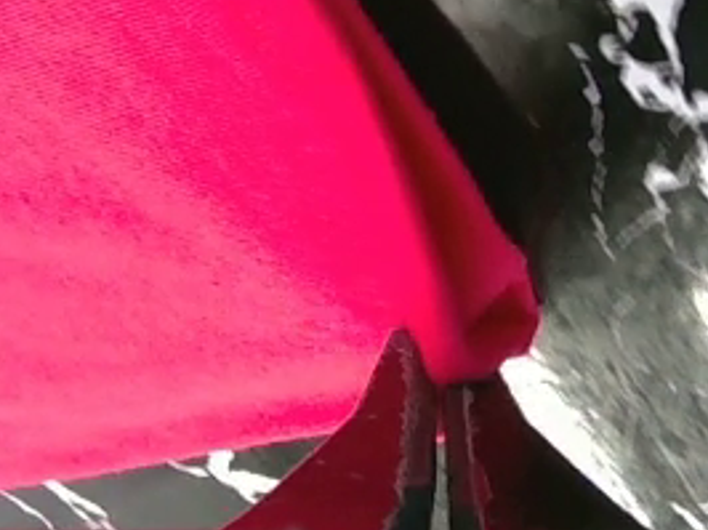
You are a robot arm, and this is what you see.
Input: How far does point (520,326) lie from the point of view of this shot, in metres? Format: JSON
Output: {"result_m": 0.138}
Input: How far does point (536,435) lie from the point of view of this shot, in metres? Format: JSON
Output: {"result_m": 0.104}
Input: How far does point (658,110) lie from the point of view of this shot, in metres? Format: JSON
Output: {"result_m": 0.112}
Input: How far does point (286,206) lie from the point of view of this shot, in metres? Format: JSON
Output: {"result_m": 0.137}
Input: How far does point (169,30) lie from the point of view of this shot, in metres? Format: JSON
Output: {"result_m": 0.125}
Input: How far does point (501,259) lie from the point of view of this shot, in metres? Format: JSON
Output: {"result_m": 0.133}
